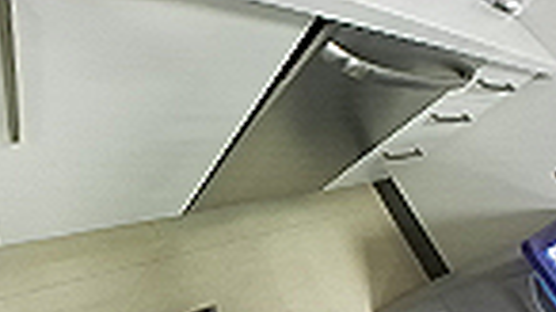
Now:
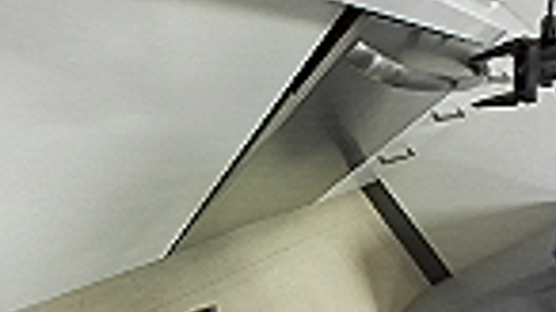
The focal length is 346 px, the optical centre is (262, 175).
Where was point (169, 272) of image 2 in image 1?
[186, 229]
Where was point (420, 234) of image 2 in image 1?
[424, 231]
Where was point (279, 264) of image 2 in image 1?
[283, 238]
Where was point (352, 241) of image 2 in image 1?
[356, 229]
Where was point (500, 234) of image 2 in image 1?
[499, 236]
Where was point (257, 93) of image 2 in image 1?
[252, 75]
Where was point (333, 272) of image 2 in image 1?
[333, 252]
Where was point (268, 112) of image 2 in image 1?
[263, 92]
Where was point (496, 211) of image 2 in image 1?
[497, 214]
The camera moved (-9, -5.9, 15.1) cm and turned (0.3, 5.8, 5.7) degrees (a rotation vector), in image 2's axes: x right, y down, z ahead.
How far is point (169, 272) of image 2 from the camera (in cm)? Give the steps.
Match in image 1: (186, 229)
Lens distortion: small
Without the rotation = (186, 229) rotated by (-0.3, -5.8, -5.7) degrees = (154, 242)
Shift in y = 242 - 272 = -30 px
Pixels from centre = 242 - 175 = 67 px
Depth = (focal length * move down - pixels from centre * move ahead) / shift = (346 * (-5.9) - 67 * 15.1) / (-30) = (-2041.4 - 1011.7) / (-30) = -3053.1 / (-30) = 101.8 cm
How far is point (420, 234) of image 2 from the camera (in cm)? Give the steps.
Match in image 1: (424, 231)
Lens distortion: small
Without the rotation = (424, 231) rotated by (-0.3, -5.8, -5.7) degrees = (388, 216)
Shift in x = 388 - 420 = -32 px
Pixels from centre = 388 - 262 = 126 px
Depth = (focal length * move right - pixels from centre * move ahead) / shift = (346 * (-9) - 126 * 15.1) / (-32) = (-3114 - 1902.6) / (-32) = -5016.6 / (-32) = 156.8 cm
